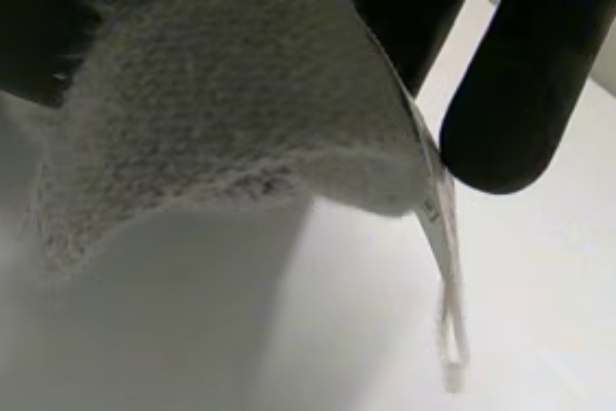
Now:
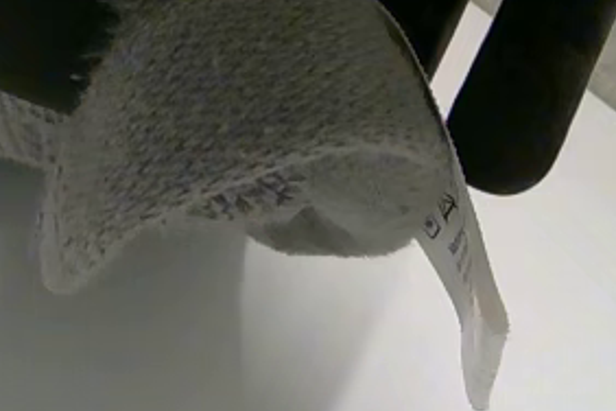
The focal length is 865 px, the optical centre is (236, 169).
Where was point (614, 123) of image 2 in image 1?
out of view
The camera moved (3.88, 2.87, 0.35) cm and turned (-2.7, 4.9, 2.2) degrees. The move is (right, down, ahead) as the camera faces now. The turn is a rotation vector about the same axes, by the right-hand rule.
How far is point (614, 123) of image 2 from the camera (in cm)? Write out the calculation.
Same point in image 1: out of view, so can't triangulate
Estimated depth ≈ 58.3 cm
